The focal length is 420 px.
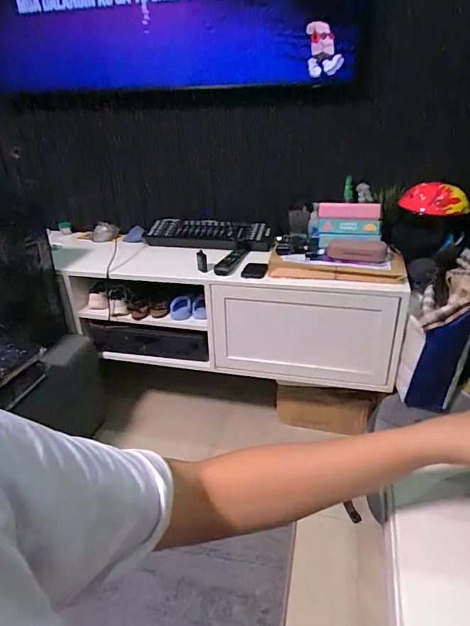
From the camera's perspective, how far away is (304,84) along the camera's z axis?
1234mm

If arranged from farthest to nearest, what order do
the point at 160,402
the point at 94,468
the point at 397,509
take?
the point at 160,402
the point at 397,509
the point at 94,468

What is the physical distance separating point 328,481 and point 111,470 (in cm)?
21.1

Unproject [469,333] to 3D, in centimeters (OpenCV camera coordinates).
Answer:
(62.7, 5.4, 111.5)

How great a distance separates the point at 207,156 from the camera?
1456 mm

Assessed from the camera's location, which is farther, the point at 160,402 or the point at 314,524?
the point at 160,402

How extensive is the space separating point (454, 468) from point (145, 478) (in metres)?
0.361

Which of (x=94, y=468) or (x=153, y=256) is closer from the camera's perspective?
(x=94, y=468)

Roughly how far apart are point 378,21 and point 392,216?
0.492 meters

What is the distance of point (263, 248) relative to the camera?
1451 millimetres

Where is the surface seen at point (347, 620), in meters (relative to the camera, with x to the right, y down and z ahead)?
(0.273, 0.746, 1.011)

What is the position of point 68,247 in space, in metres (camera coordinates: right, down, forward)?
(-0.625, -0.247, 1.568)

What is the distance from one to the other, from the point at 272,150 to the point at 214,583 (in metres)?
1.319

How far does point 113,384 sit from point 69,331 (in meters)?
0.391

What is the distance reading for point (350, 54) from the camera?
1.176 metres

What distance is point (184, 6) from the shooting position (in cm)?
119.8

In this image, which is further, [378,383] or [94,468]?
[378,383]

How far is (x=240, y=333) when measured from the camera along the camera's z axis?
1.329m

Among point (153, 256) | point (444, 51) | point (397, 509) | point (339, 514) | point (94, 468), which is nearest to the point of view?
point (94, 468)

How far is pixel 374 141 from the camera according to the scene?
1.331m

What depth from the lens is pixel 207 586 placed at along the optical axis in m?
1.078

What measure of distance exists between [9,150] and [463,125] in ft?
5.219

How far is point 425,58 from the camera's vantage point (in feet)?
3.682
